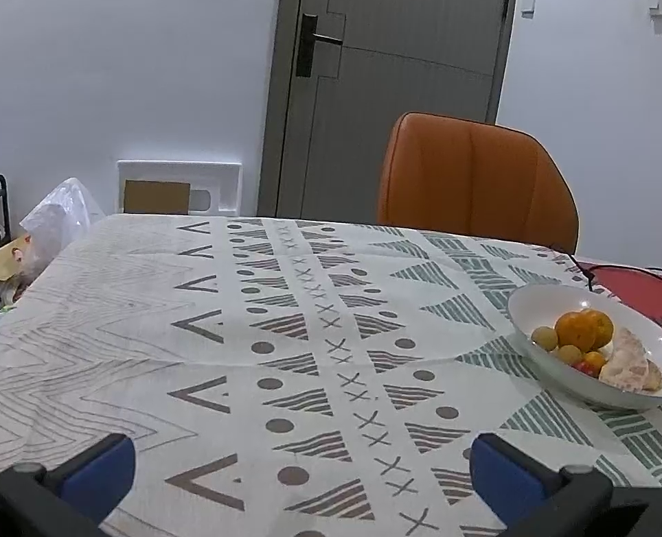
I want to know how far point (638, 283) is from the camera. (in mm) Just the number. 749
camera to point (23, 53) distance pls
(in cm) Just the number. 153.0
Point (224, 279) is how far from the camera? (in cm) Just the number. 51.5
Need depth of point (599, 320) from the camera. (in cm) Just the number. 47.3
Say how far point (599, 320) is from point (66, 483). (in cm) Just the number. 50.7
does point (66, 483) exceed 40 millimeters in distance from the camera yes
